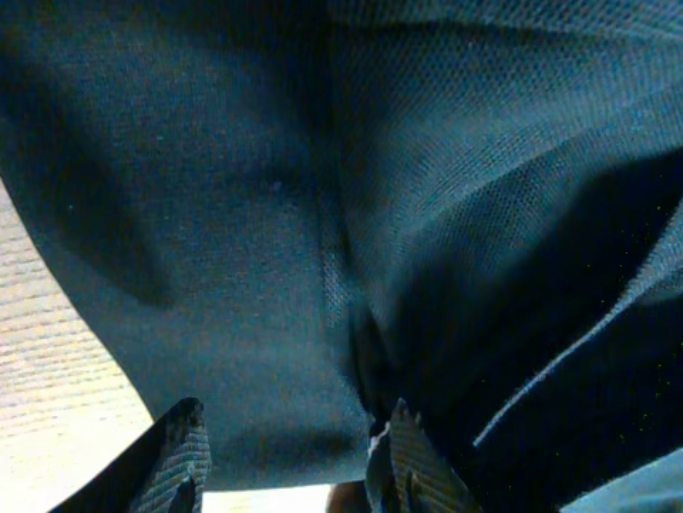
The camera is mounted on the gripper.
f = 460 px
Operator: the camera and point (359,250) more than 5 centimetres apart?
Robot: Yes.
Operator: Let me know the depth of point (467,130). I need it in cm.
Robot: 8.9 centimetres.
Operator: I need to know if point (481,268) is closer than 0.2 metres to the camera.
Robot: Yes.
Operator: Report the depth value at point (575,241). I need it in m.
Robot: 0.126 metres.
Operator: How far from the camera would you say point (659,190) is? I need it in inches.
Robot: 4.6 inches.
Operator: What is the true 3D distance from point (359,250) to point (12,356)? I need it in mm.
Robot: 96 millimetres.
